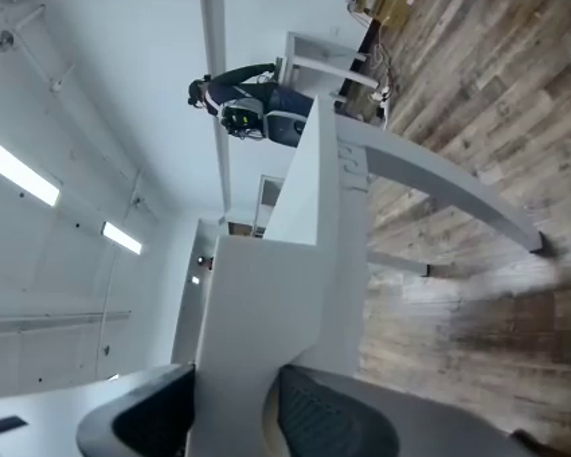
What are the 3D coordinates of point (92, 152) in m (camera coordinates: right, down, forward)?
(-2.798, -1.314, 2.178)

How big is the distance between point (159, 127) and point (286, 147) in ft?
6.327

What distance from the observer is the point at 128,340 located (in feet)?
11.140

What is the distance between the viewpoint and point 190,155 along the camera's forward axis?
3152 mm

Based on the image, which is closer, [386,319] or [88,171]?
[386,319]

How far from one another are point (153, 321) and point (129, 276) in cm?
126.9

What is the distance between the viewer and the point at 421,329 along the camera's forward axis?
33.11 inches

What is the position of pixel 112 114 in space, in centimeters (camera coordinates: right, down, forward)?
(-233.0, -177.5, 212.3)

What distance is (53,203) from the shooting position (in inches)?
49.68

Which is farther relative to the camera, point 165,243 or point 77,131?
point 165,243

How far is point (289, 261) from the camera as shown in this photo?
99mm

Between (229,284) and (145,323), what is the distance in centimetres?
532.4

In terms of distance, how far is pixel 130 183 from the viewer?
3218mm

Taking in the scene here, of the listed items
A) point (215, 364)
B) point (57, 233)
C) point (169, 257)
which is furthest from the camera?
point (169, 257)

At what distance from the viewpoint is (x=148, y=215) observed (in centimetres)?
432.3

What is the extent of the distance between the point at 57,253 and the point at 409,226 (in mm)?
3917

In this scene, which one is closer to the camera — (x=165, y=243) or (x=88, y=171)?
(x=88, y=171)

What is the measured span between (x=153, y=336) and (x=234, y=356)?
17.330 feet

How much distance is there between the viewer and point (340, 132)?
0.923 feet

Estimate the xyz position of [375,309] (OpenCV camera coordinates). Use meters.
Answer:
(0.588, 0.490, 1.211)

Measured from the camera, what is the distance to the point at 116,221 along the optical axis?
3.137m

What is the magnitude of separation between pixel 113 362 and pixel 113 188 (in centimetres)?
395.8

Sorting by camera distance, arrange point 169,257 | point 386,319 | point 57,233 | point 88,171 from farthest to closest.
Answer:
1. point 169,257
2. point 88,171
3. point 57,233
4. point 386,319
